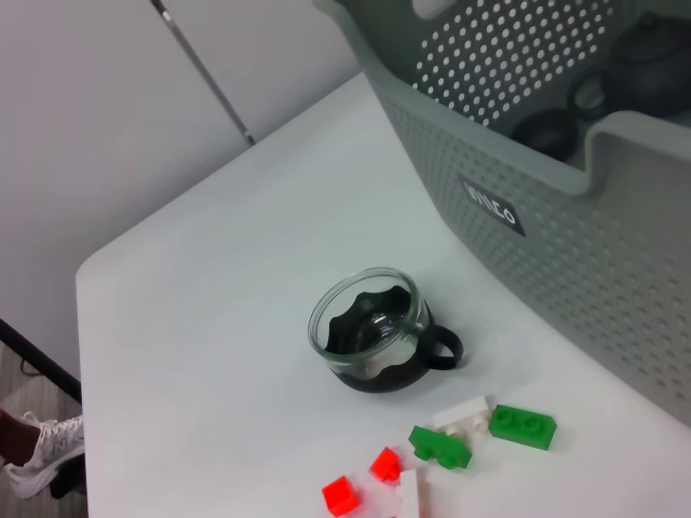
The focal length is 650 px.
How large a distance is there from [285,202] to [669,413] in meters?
0.409

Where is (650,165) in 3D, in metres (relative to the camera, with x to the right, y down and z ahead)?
(0.084, -0.027, 0.186)

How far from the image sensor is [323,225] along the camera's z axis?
579mm

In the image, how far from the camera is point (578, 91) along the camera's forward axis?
19.31 inches

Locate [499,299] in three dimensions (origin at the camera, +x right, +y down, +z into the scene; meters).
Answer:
(0.096, 0.024, 0.424)

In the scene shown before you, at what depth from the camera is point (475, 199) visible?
34.9 cm

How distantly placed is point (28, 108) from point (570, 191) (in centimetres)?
62.8

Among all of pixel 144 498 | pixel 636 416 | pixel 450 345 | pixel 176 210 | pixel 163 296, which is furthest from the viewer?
pixel 176 210

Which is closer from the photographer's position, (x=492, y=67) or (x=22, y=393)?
(x=492, y=67)

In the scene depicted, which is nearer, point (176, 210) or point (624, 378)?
point (624, 378)

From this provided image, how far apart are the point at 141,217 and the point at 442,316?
484 mm

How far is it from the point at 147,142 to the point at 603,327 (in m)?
0.585

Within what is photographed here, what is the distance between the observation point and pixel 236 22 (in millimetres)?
711

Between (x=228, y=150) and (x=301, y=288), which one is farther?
(x=228, y=150)

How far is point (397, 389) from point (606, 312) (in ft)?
0.500

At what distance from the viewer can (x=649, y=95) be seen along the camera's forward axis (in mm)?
457

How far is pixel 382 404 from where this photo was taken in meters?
0.410

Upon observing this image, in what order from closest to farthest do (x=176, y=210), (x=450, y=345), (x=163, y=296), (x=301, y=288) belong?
(x=450, y=345), (x=301, y=288), (x=163, y=296), (x=176, y=210)

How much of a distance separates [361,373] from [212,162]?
0.468 meters

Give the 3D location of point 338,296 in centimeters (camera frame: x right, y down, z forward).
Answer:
(-0.9, 2.2, 43.2)

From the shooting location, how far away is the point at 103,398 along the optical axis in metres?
0.552

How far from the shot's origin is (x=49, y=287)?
80.7 cm

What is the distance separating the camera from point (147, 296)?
0.634 m
